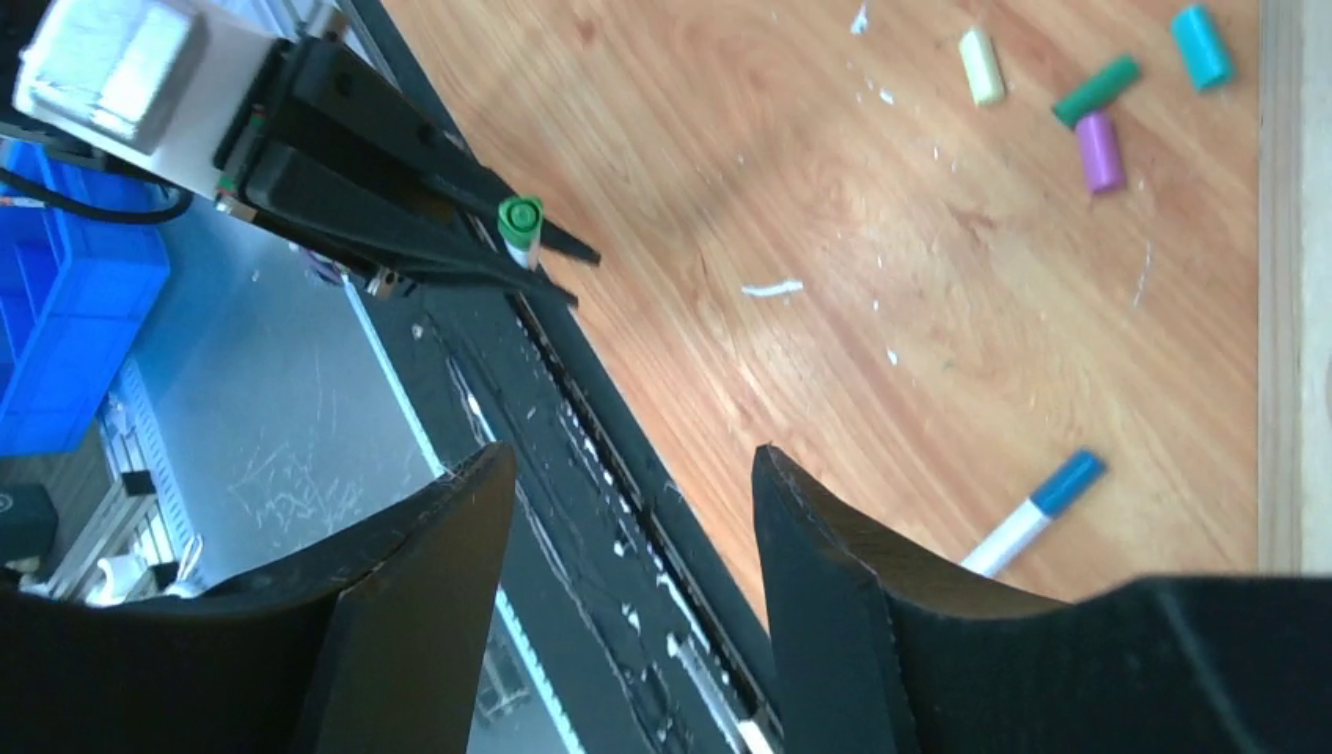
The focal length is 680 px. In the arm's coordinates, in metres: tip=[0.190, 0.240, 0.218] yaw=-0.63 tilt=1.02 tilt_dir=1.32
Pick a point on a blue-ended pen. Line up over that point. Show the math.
Blue-ended pen: at (1079, 472)
Spot straight below the gripper: (870, 430)
Offset right in the image ≈ 0.086 m
Offset up in the image ≈ -0.014 m
Image right, in the arm's axes = (cos(yaw), sin(yaw)) = (cos(-0.63), sin(-0.63)) = (0.808, -0.589)
Image up, in the arm's axes = (-sin(yaw), cos(yaw)) = (0.589, 0.808)
Move = offset right · image right + offset up · image up = 0.086 · (0.808, -0.589) + (-0.014) · (0.589, 0.808) = (0.061, -0.062) m
New position = tip + move = (0.190, 0.240) + (0.061, -0.062) = (0.251, 0.178) m
Length of the move = √(0.061² + (-0.062)²) = 0.087 m
Lined up to begin with (within 0.02 m)? 0.087 ≥ 0.02, so no
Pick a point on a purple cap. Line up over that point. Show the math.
Purple cap: at (1103, 165)
Spot straight below the gripper: (870, 430)
Offset right in the image ≈ 0.097 m
Offset up in the image ≈ 0.108 m
Image right, in the arm's axes = (cos(yaw), sin(yaw)) = (cos(-0.63), sin(-0.63)) = (0.808, -0.589)
Image up, in the arm's axes = (-sin(yaw), cos(yaw)) = (0.589, 0.808)
Move = offset right · image right + offset up · image up = 0.097 · (0.808, -0.589) + 0.108 · (0.589, 0.808) = (0.142, 0.030) m
New position = tip + move = (0.190, 0.240) + (0.142, 0.030) = (0.332, 0.270) m
Length of the move = √(0.142² + 0.030²) = 0.145 m
Lined up to begin with (within 0.02 m)? 0.145 ≥ 0.02, so no
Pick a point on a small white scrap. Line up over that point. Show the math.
Small white scrap: at (789, 286)
Spot straight below the gripper: (870, 430)
Offset right in the image ≈ -0.040 m
Offset up in the image ≈ 0.074 m
Image right, in the arm's axes = (cos(yaw), sin(yaw)) = (cos(-0.63), sin(-0.63)) = (0.808, -0.589)
Image up, in the arm's axes = (-sin(yaw), cos(yaw)) = (0.589, 0.808)
Move = offset right · image right + offset up · image up = -0.040 · (0.808, -0.589) + 0.074 · (0.589, 0.808) = (0.011, 0.083) m
New position = tip + move = (0.190, 0.240) + (0.011, 0.083) = (0.201, 0.323) m
Length of the move = √(0.011² + 0.083²) = 0.084 m
Lined up to begin with (within 0.02 m)? 0.084 ≥ 0.02, so no
